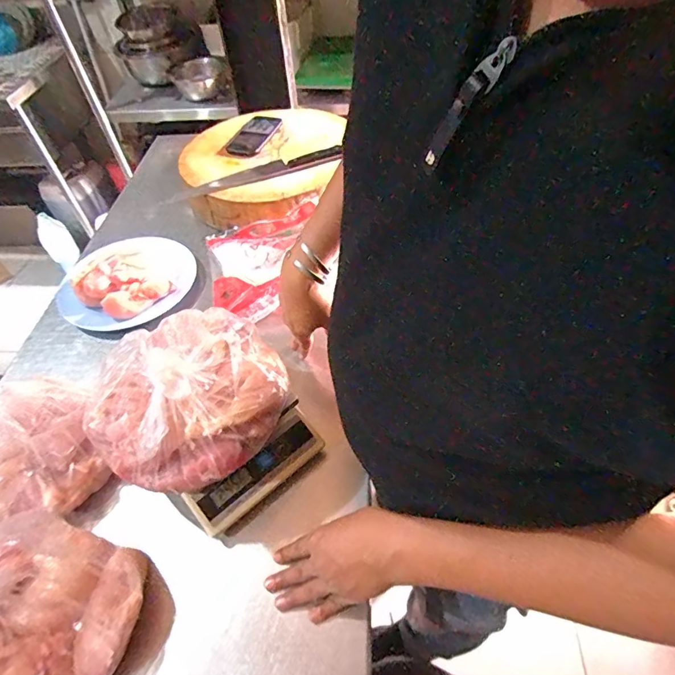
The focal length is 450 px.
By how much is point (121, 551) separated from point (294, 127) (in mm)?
863

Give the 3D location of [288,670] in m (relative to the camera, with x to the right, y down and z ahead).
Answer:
(-0.049, 0.332, 0.446)

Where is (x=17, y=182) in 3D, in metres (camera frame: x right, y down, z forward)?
(-1.395, -0.677, 1.953)

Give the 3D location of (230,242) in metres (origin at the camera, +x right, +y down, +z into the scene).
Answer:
(-0.203, -0.179, 0.846)

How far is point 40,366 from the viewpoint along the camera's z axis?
2.310 ft

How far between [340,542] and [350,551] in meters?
0.014

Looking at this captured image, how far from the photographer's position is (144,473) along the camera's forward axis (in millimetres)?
473

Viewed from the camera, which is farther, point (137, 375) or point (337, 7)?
point (337, 7)

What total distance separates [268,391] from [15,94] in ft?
5.683

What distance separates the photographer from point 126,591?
18.17 inches

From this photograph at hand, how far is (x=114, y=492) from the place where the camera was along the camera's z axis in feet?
1.867

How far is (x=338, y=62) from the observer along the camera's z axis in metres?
1.664

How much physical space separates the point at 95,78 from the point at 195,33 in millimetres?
437

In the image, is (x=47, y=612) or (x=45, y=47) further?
(x=45, y=47)

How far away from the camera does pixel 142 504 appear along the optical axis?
0.554m

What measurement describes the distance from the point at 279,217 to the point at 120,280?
298mm

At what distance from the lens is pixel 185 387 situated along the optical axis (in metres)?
0.473

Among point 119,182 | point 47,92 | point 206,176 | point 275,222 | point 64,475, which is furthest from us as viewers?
point 119,182

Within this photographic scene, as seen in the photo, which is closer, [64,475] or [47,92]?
[64,475]

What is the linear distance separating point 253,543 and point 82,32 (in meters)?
2.055

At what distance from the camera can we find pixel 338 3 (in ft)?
5.295

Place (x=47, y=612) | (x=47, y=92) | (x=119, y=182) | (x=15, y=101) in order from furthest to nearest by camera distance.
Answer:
(x=119, y=182)
(x=47, y=92)
(x=15, y=101)
(x=47, y=612)

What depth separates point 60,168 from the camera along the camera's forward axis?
1.799 metres
